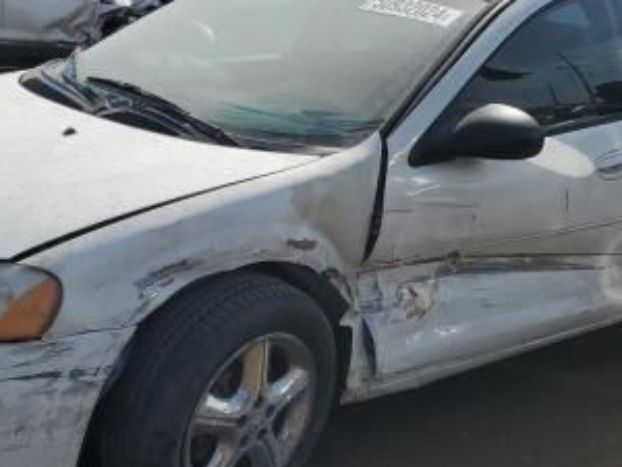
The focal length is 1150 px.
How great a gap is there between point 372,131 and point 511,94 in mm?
623

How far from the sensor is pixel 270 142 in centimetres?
339

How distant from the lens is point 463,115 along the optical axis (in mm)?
3648

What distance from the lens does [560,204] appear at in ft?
12.9

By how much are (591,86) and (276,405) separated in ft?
5.80

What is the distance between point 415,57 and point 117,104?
96cm

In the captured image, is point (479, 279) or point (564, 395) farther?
point (564, 395)

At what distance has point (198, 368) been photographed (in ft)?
9.60

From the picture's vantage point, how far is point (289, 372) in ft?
10.8

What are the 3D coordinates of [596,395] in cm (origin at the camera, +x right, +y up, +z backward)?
(113, -64, -462)

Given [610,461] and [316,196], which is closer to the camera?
[316,196]

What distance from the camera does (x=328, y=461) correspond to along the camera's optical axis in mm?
3836

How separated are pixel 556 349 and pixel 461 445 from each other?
1174mm

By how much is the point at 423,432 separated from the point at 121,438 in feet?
5.00

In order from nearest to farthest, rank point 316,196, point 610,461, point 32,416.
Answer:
point 32,416 → point 316,196 → point 610,461

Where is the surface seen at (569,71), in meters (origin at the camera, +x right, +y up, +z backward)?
(0.91, 0.57, -4.11)

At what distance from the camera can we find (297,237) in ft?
10.5

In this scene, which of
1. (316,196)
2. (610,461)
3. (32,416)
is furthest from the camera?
(610,461)

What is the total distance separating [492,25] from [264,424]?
5.04 feet

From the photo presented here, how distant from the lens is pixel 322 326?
327cm

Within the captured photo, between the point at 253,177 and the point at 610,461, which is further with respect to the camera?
the point at 610,461

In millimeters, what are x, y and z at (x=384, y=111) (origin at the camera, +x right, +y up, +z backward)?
(225, 374, -3548)

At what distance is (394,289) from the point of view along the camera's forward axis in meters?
3.53
